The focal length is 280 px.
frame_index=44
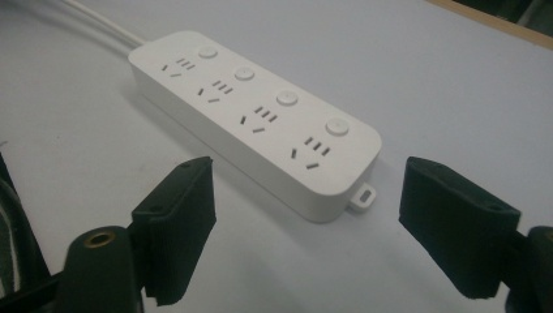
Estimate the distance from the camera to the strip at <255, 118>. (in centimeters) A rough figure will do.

About 18 centimeters.

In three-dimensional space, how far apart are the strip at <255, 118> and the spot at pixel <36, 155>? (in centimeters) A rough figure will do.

About 15 centimeters.

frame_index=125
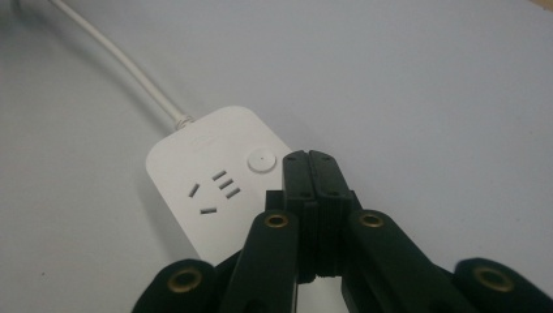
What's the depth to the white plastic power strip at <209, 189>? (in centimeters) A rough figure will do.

About 14 centimeters.

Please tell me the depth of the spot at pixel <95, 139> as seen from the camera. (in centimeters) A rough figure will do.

About 19 centimeters.

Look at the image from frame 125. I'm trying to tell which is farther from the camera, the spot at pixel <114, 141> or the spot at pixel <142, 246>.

The spot at pixel <114, 141>.

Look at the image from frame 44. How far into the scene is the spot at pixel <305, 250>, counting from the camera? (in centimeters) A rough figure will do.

About 16 centimeters.

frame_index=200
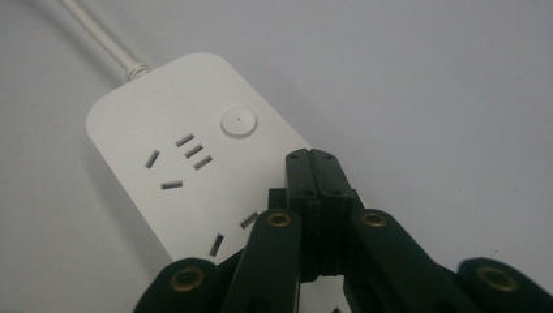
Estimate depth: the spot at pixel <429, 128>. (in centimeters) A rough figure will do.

About 17 centimeters.

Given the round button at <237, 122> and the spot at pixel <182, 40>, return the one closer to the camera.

The round button at <237, 122>.

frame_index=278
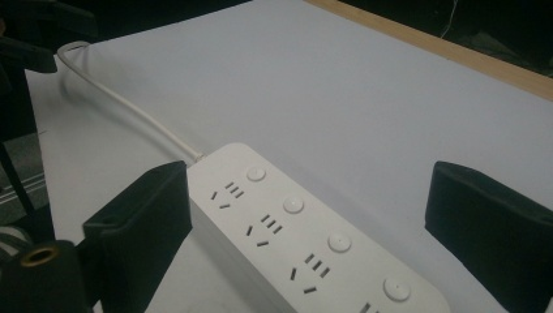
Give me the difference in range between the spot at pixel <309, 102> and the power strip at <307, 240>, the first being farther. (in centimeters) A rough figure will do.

About 16 centimeters.

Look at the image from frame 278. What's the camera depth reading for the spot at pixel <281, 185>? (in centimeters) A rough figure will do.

About 22 centimeters.

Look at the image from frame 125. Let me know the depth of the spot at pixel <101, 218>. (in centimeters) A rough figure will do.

About 16 centimeters.

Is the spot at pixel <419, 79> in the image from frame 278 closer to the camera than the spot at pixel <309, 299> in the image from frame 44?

Nope.

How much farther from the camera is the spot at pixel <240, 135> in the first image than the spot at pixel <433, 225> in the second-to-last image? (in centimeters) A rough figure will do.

3 centimeters.

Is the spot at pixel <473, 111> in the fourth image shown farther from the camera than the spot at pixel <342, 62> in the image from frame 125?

Yep.

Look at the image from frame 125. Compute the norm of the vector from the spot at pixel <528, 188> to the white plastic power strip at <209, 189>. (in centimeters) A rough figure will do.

About 20 centimeters.

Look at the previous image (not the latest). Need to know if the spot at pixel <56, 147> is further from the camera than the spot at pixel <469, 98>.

Nope.

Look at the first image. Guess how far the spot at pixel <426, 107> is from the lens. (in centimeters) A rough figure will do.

About 25 centimeters.

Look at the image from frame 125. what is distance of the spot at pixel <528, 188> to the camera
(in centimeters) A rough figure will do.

About 18 centimeters.

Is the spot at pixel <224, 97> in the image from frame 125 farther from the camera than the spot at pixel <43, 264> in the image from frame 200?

Yep.

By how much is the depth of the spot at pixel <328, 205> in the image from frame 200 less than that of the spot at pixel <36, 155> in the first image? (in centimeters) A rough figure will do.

12 centimeters.

